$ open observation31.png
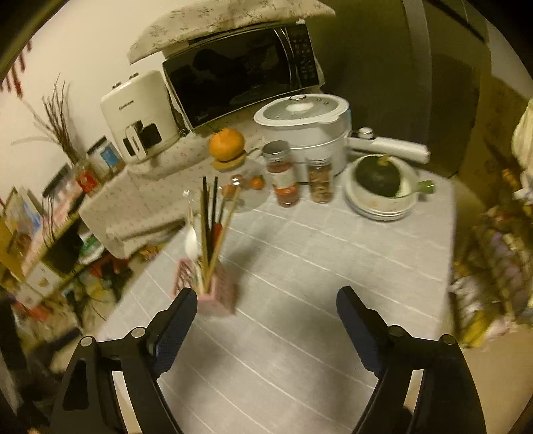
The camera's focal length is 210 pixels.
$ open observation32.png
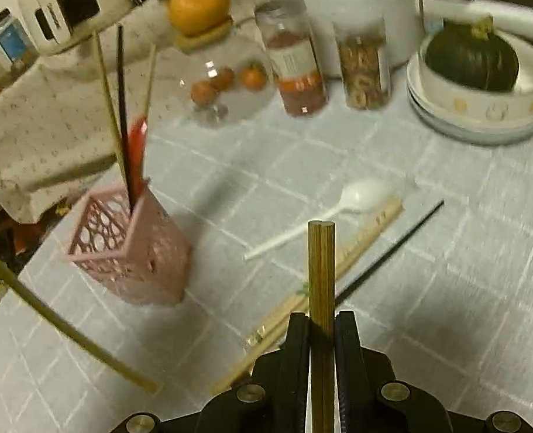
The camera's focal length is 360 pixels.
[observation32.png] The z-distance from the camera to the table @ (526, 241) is 26 cm.
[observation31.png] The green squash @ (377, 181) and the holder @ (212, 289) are 34 cm apart.
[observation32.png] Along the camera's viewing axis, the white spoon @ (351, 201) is 34 cm out.
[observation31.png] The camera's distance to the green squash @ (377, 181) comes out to 34 cm.
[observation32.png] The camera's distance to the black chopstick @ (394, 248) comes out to 30 cm.
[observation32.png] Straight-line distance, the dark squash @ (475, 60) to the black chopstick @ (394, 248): 20 cm.
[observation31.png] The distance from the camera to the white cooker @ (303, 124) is 36 cm.
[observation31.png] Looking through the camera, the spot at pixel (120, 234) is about 68 cm away.
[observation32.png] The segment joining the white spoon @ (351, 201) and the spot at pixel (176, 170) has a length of 24 cm.
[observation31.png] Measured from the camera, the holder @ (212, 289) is 28 cm away.
